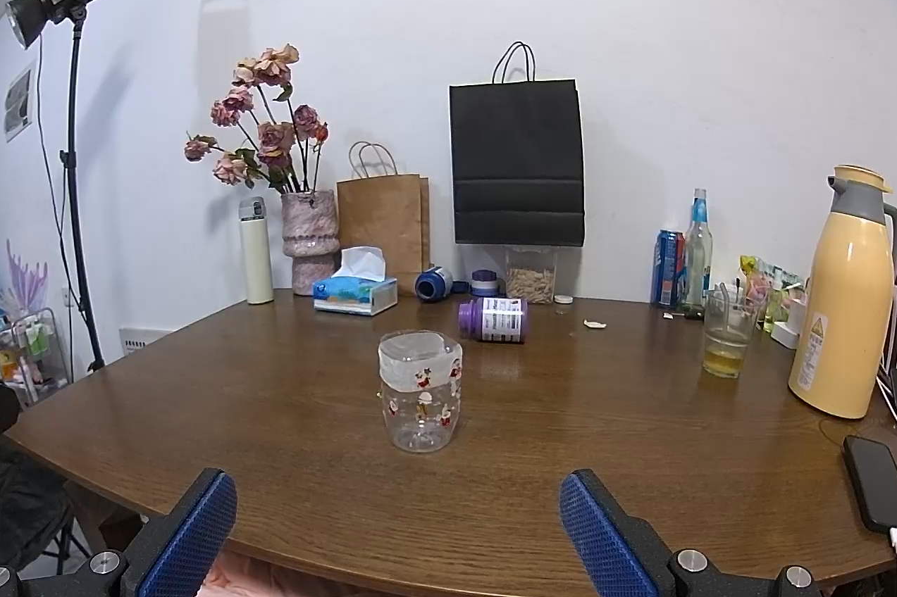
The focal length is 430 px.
The object referred to as the cup located at 418,365 is roughly 109 millimeters long.
Between the tissue box located at 336,295 and the purple bottle located at 485,317, the more distant from the lens is the tissue box.
The estimated distance from the cup located at 418,365 to the tissue box located at 336,295 is 520 millimeters.
The length of the purple bottle located at 485,317 is about 106 millimeters.
The range from the camera to the cup located at 418,365 is 346 millimeters.
The estimated width of the cup located at 418,365 is 69 millimeters.
